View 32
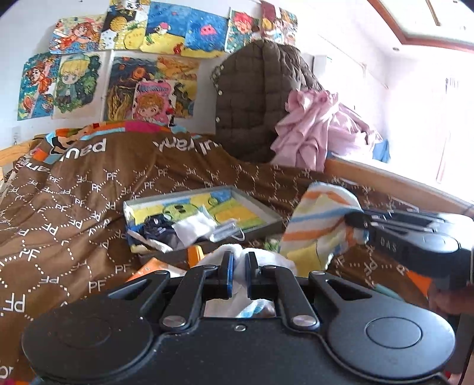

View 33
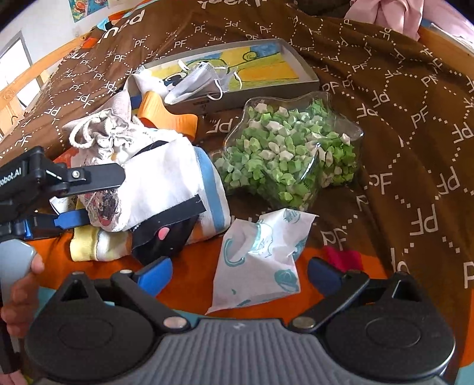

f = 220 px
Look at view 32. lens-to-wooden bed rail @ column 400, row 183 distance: 0.521m.
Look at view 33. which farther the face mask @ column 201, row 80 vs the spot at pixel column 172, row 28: The spot at pixel column 172, row 28.
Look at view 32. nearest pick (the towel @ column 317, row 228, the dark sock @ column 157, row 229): The towel.
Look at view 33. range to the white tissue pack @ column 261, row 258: 0.133m.
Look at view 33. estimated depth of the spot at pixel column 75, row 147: 0.162m.
